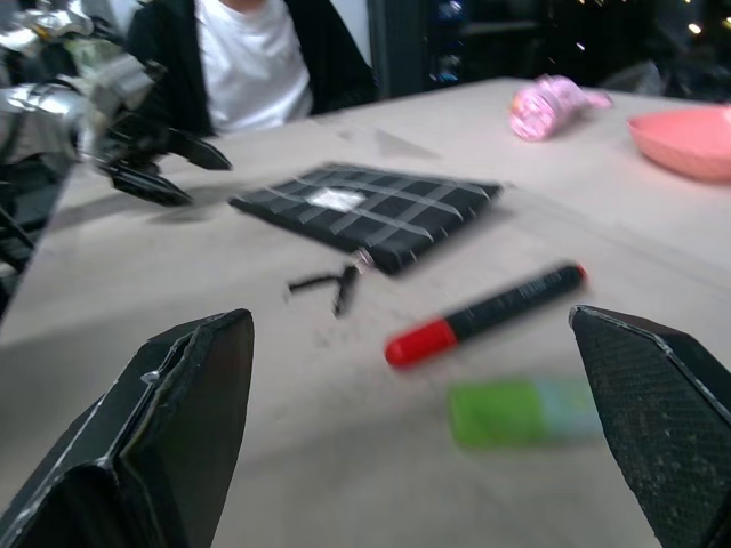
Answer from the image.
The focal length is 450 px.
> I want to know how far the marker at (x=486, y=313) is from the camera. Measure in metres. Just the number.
0.226
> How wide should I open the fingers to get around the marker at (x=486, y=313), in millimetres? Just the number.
15
